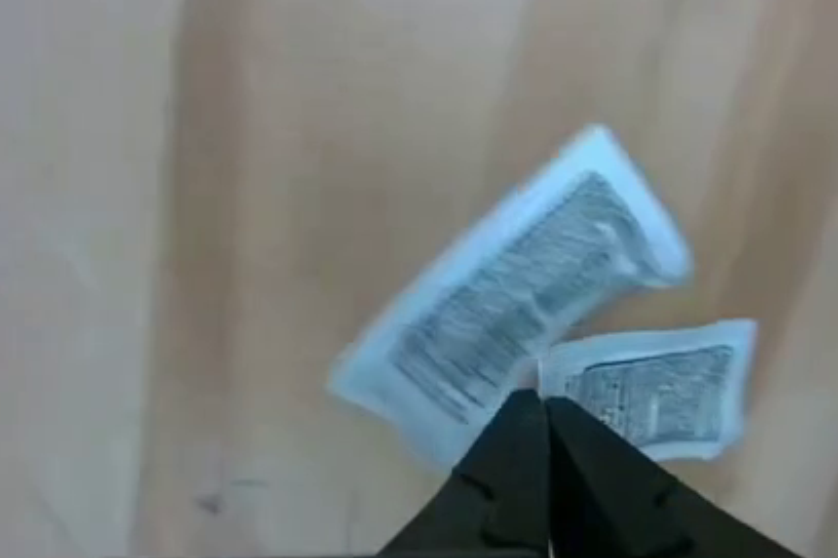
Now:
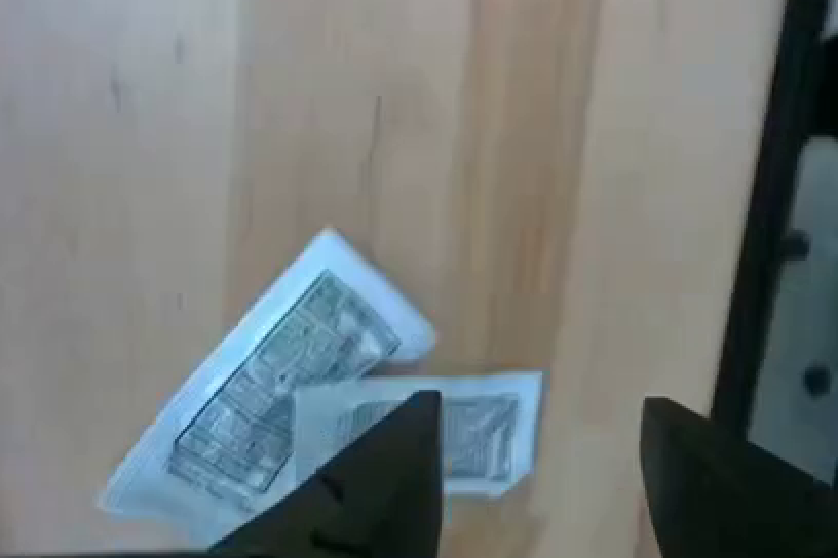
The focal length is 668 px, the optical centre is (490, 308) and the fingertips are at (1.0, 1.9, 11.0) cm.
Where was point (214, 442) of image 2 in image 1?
[443, 342]
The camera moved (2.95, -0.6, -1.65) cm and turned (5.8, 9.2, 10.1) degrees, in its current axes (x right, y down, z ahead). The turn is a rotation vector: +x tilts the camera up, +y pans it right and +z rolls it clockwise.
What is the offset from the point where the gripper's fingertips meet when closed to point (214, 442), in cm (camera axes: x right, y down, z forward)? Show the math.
Same point in image 1: (443, 342)
Lens distortion: small
With the camera's turn undone = (443, 342) rotated by (-5.8, -9.2, -10.1) degrees = (345, 430)
Parallax in x = 345 - 214 = 131 px
Pixels from centre = 345 - 490 = -145 px
Depth = (focal length * move right - pixels from centre * move ahead) / parallax = (668 * 2.95 - (-145) * (-1.65)) / 131 = (1970.6 - 239.25) / 131 = 1731.35 / 131 = 13.2 cm
Right of the camera = (x - centre x) * depth / focal length = (214 - 490) * 13.2 / 668 = -5.5 cm
Down from the camera = (y - centre y) * depth / focal length = (442 - 308) * 13.2 / 668 = 2.6 cm
Offset = (right, down, depth) - fingertips = (-5.5, 2.6, 13.2) - (1.0, 1.9, 11.0) = (-6.5, 0.7, 2.2) cm
Between the fingers? no
